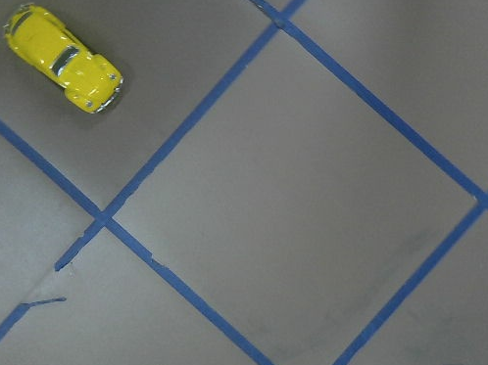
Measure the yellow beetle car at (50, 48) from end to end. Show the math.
Physical size ≈ 10.9 cm
Edge pixels: (11, 16), (112, 100)
Size in the image = √((112 - 11)² + (100 - 16)²) = 131 px
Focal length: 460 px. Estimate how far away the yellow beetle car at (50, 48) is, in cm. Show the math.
Depth = focal length × physical size / size in the image = 460 × 10.9 / 131 = 38.3 cm
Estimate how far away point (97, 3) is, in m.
0.41
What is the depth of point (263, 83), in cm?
41.1
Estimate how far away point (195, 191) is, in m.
0.41
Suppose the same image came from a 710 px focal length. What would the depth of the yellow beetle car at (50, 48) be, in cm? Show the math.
Depth = focal length × physical size / size in the image = 710 × 10.9 / 131 = 59.1 cm
